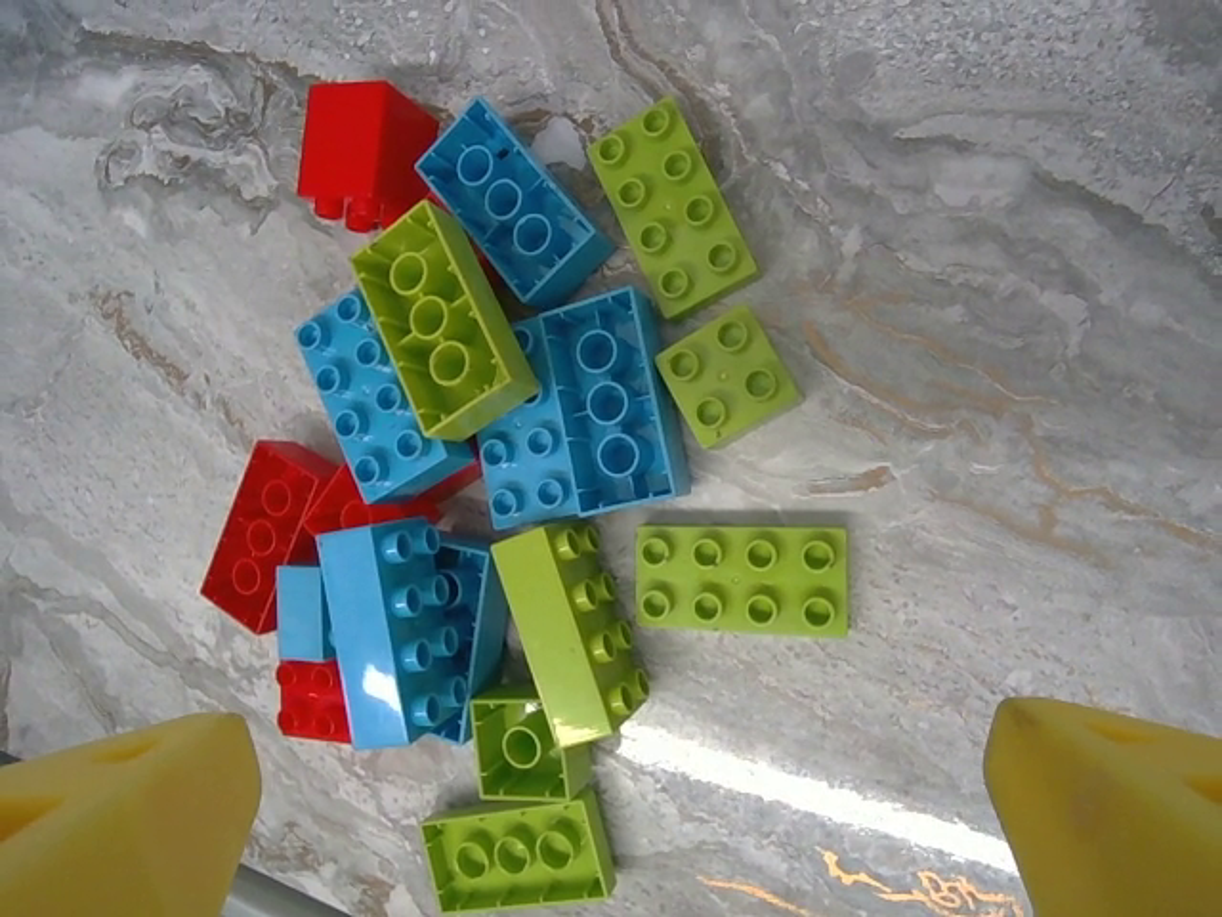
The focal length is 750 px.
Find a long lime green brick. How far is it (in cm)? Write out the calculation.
Location: (461, 362)
Edges: (392, 226), (488, 421)
Span in pixels = sqrt((488 - 392)**2 + (421 - 226)**2) = 217 px
True span ~ 6.7 cm
Depth = focal length * true span / span in pixels = 750 * 6.7 / 217 = 23.2 cm
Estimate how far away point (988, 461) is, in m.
0.209
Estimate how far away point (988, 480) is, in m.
0.209
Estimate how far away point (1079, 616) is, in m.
0.201
